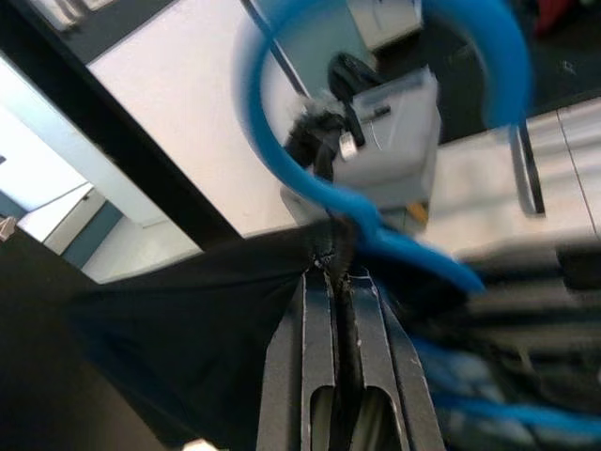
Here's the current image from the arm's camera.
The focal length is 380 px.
Input: Is the spot at pixel <423, 287> more than 2 in from where the picture was taken?
Output: Yes
Input: Is the separation between the spot at pixel <129, 130> and the camera under 20 in?
Output: No
Input: Give me the depth of the spot at pixel <199, 176>.
Output: ~41.6 in
Input: Give the depth of the spot at pixel <227, 324> relative to the camera.
Output: ~4.8 in
Input: If you measured from the camera, would the spot at pixel <337, 249> or the spot at pixel <245, 253> be closer?
Output: The spot at pixel <337, 249>
Input: Calculate the distance from the spot at pixel <245, 253> to the spot at pixel <129, 130>.
Output: ~37.9 in
Input: What's the distance from my viewpoint to the spot at pixel <536, 333>?
Output: ~3.9 in
